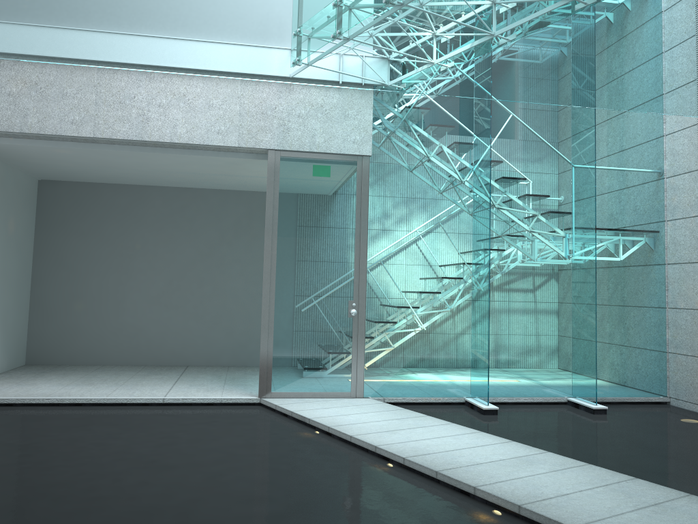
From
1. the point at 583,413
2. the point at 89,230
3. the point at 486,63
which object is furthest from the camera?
the point at 89,230

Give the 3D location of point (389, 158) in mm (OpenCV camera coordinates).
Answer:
(351, -713, 5233)

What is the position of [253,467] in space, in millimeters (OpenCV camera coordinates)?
(-504, 1200, 3202)

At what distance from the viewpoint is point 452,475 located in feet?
9.71

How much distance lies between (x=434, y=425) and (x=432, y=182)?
7.01ft

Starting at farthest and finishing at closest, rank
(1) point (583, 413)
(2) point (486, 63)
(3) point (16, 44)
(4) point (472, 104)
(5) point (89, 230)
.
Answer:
(5) point (89, 230) → (4) point (472, 104) → (1) point (583, 413) → (2) point (486, 63) → (3) point (16, 44)

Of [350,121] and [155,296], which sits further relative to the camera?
[155,296]

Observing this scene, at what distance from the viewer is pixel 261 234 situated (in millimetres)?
6974

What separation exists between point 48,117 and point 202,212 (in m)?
2.32

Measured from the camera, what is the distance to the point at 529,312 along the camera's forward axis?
17.5 feet

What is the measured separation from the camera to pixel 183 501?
2677mm

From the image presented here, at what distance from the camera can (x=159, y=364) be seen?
668 centimetres

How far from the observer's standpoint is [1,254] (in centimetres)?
572

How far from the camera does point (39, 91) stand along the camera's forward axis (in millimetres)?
4772

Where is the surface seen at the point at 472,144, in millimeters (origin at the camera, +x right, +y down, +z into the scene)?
(1100, -859, 5373)

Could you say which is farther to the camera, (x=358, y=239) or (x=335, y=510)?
(x=358, y=239)

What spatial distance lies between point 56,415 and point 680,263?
530 centimetres

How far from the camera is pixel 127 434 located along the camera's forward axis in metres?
3.82

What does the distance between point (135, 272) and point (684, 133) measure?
5692 millimetres

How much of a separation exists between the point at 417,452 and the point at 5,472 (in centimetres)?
212

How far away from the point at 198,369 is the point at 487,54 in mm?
5233

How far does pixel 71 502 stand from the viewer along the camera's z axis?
262 cm

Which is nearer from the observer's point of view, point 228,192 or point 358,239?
point 358,239
